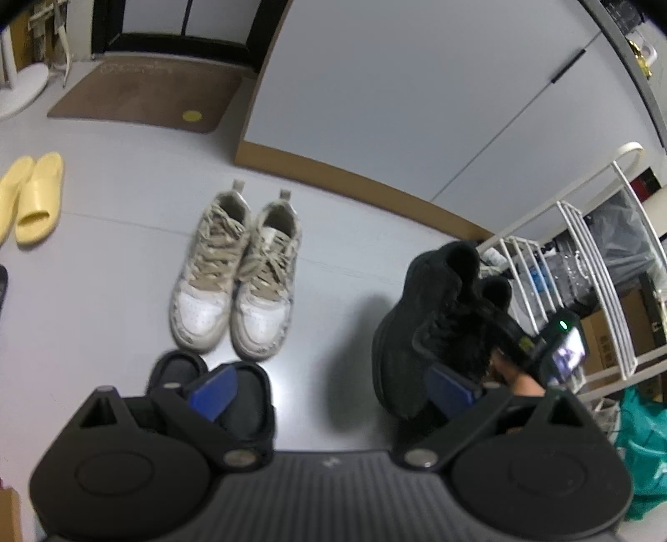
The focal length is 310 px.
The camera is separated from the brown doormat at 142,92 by 63.6 cm.
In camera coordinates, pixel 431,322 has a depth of 37.5 cm.
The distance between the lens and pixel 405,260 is 75.4 cm.
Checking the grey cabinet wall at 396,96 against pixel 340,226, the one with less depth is the grey cabinet wall at 396,96.
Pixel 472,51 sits 36.4 cm from the camera.
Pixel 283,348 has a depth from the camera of 53.6 cm.
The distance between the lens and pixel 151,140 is 59.4 cm.
